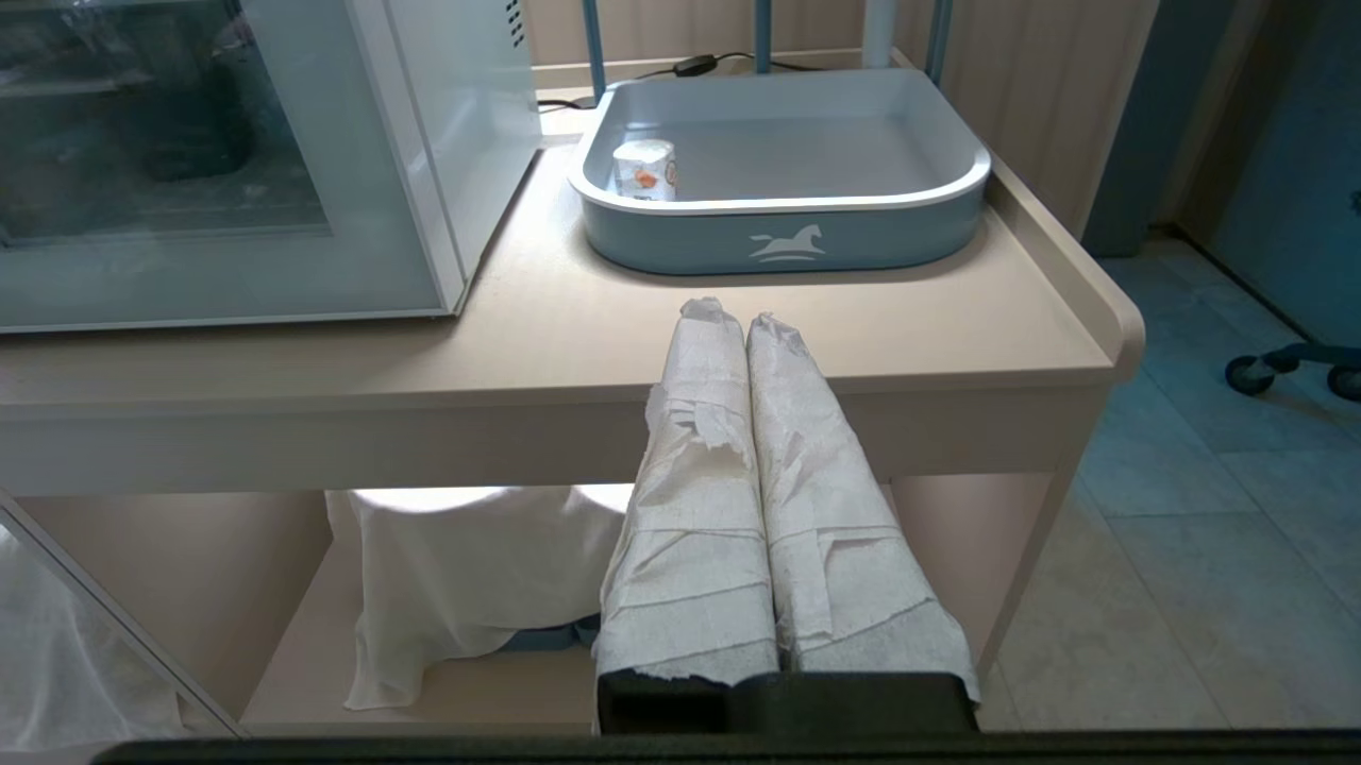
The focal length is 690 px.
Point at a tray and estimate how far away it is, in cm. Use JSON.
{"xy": [834, 163], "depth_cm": 70.4}
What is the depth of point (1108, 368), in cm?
43.4
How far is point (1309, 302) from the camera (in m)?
1.827
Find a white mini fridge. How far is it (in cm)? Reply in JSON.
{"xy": [267, 150], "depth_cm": 42.5}
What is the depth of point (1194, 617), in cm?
127.5
